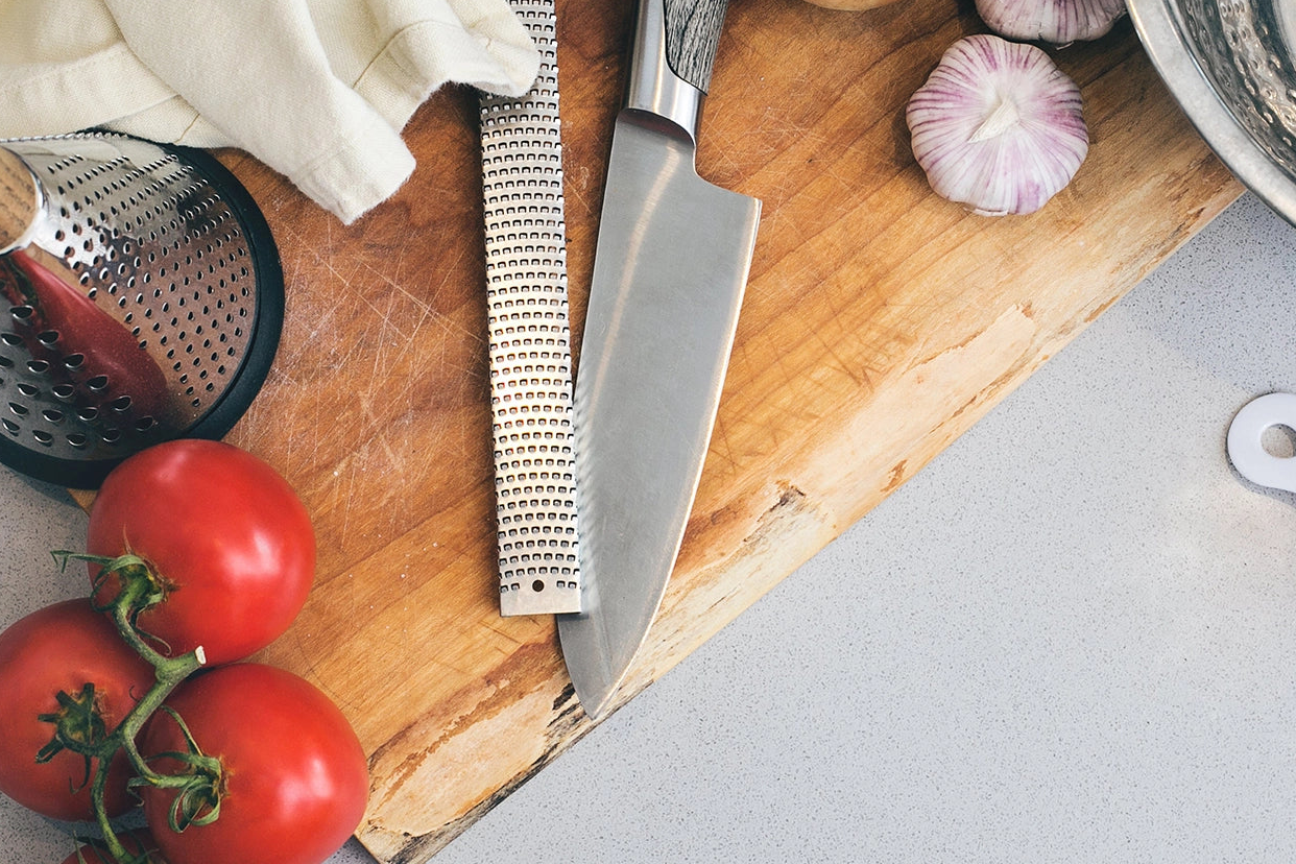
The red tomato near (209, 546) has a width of 6.7 centimeters.
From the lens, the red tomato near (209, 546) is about 43.1 centimeters away.
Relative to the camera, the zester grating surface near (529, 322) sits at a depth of 49.2 centimeters.
